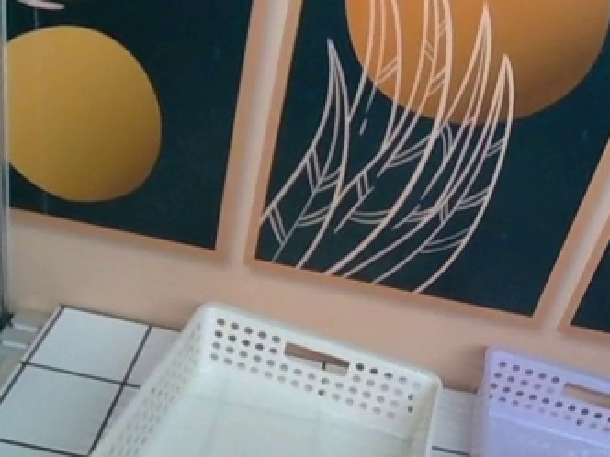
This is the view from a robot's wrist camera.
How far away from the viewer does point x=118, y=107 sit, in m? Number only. 0.704
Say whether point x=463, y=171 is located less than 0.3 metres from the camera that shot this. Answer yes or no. no
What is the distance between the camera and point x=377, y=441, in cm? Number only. 72.5
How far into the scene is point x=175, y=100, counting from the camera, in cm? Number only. 69.5
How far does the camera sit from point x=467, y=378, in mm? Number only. 824
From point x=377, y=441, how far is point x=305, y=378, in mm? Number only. 96
